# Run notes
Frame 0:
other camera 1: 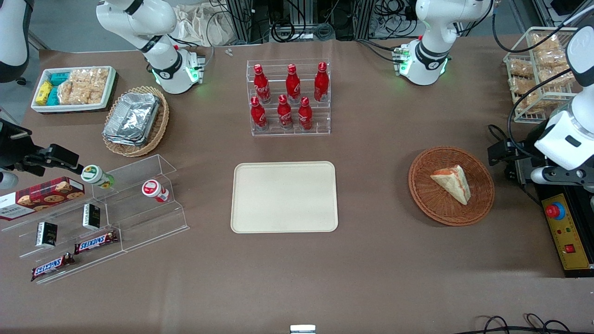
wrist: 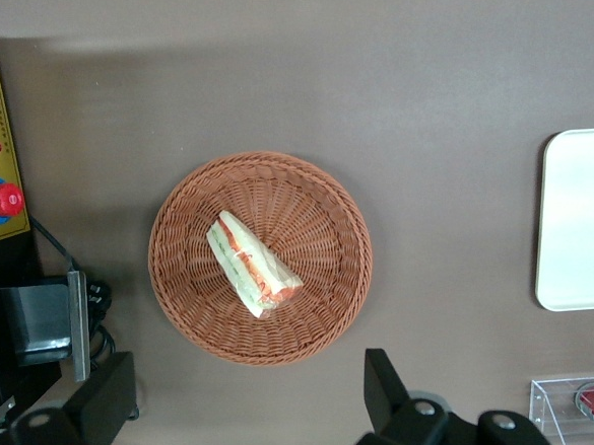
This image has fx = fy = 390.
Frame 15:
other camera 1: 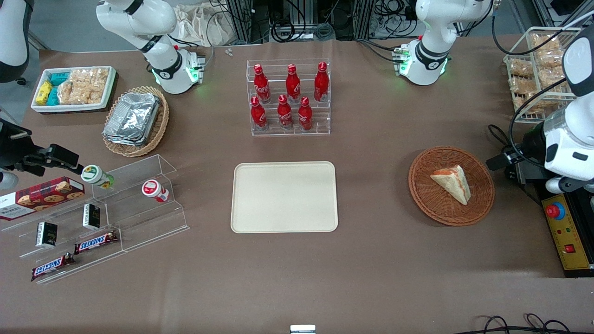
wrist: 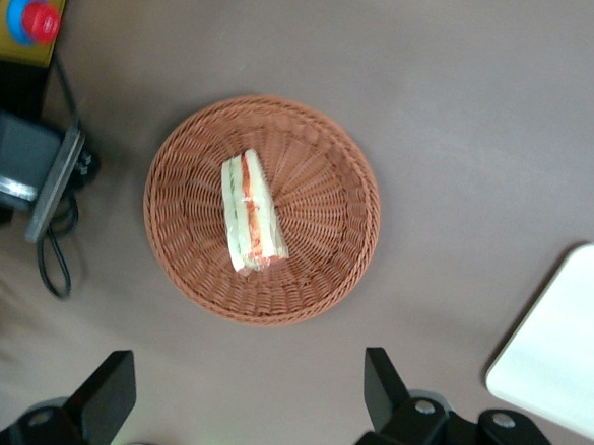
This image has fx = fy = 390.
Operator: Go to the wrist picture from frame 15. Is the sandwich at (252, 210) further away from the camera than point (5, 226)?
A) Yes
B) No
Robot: B) No
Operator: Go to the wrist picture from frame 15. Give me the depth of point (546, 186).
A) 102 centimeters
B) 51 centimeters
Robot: B) 51 centimeters
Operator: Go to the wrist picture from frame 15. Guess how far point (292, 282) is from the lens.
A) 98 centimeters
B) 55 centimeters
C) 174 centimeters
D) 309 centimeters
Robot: B) 55 centimeters
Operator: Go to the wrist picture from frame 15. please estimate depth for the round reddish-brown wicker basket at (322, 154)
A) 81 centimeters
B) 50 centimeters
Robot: B) 50 centimeters
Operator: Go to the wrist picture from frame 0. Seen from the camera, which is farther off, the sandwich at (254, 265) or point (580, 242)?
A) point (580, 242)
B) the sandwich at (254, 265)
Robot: A) point (580, 242)
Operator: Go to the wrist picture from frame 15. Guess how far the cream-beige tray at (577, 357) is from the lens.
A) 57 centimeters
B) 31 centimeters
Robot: A) 57 centimeters
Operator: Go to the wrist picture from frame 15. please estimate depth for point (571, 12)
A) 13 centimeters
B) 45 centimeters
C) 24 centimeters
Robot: B) 45 centimeters
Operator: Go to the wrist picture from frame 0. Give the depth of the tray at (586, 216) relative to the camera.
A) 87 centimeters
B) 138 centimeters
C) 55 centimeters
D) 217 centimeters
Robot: C) 55 centimeters
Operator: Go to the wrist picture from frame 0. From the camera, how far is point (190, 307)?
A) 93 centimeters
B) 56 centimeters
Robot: B) 56 centimeters
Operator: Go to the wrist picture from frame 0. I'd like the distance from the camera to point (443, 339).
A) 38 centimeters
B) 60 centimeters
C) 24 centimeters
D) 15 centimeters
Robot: B) 60 centimeters
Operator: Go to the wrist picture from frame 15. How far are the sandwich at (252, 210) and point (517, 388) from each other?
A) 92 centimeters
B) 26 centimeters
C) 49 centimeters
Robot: C) 49 centimeters
